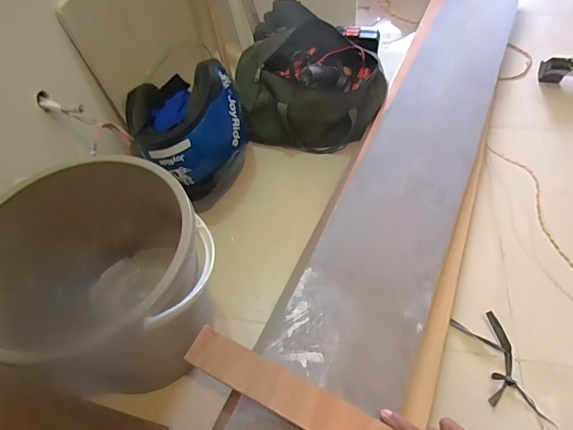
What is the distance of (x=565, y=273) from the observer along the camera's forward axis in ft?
2.395

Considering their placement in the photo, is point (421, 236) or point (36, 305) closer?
point (36, 305)

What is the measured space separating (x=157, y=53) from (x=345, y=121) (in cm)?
51.3

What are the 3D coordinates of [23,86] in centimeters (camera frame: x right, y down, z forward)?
(-50.5, -24.6, 75.4)

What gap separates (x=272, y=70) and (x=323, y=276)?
0.554 metres

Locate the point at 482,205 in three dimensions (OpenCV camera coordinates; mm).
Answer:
(437, -20, 855)

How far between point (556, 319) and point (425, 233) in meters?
0.278

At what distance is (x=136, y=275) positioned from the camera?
666 millimetres

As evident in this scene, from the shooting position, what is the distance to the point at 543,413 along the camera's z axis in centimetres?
60.9

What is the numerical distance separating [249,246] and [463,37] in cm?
85.1

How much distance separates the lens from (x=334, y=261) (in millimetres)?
687

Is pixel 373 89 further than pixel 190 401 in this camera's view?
Yes

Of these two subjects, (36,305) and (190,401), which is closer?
(36,305)

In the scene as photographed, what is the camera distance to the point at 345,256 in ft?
2.254

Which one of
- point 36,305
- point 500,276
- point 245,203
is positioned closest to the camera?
point 36,305

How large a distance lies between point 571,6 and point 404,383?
1.490 meters

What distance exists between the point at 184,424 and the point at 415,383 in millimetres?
382

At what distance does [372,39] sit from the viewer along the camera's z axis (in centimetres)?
102.3

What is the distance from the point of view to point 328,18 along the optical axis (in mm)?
1145

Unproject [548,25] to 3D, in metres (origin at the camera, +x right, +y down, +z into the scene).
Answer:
(0.911, -0.656, 1.335)

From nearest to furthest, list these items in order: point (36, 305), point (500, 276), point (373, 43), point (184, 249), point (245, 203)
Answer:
point (184, 249), point (36, 305), point (500, 276), point (245, 203), point (373, 43)

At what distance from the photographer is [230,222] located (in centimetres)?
85.2

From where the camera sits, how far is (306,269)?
0.697 metres
